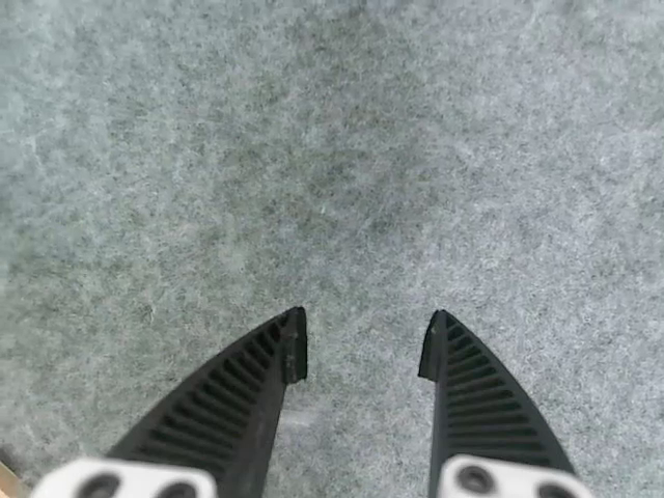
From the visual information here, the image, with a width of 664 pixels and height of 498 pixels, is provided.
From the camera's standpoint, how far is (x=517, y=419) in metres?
0.090

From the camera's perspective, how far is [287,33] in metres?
0.180

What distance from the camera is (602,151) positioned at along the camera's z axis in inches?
7.29

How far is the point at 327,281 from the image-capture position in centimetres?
18.4

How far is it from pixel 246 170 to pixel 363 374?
91mm

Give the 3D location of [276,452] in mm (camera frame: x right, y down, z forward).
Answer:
(-20, 82, 184)

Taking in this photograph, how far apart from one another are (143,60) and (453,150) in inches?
4.84

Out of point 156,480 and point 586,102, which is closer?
point 156,480

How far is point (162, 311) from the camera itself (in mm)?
181

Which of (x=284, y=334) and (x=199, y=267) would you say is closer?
(x=284, y=334)

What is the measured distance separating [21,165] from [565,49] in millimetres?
212

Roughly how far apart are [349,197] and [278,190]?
27mm

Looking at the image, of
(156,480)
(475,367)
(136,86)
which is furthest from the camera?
(136,86)

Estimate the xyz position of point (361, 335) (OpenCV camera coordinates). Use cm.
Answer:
(1.4, 3.6, 18.4)

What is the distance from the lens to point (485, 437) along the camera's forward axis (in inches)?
3.38

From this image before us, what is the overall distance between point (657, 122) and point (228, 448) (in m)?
0.197

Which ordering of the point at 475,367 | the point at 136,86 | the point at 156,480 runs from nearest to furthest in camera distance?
the point at 156,480 → the point at 475,367 → the point at 136,86

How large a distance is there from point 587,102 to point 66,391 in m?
0.230

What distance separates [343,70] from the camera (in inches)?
7.13

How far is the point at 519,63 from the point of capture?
0.183 metres

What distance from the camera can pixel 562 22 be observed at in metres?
0.183

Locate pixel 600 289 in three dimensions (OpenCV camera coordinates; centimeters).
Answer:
(10.8, 1.8, 18.7)

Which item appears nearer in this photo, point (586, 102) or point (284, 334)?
point (284, 334)
